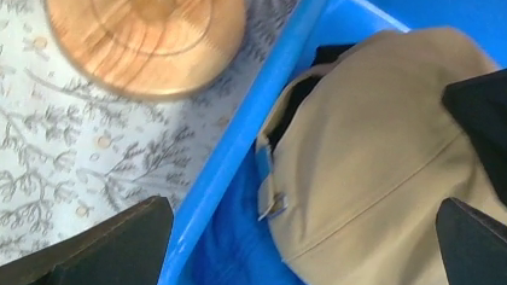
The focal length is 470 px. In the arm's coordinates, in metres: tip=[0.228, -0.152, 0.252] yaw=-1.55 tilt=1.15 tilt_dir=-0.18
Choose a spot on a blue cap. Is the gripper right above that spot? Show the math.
Blue cap: pixel (245, 281)
Where the gripper would land: (180, 240)
Error right in the picture ≈ 0.032 m
Error up in the picture ≈ -0.030 m
Picture right, in the arm's axes = (cos(yaw), sin(yaw)) = (cos(-1.55), sin(-1.55)) = (0.021, -1.000)
Picture up, in the arm's axes = (-sin(yaw), cos(yaw)) = (1.000, 0.021)
Move = error right × picture right + error up × picture up = 0.032 × (0.021, -1.000) + (-0.030) × (1.000, 0.021) = (-0.029, -0.033) m
New position = tip + move = (0.228, -0.152) + (-0.029, -0.033) = (0.199, -0.185) m
Length of the move = √((-0.029)² + (-0.033)²) = 0.044 m
Lined up (within 0.02 m)? 0.044 ≥ 0.02, so no
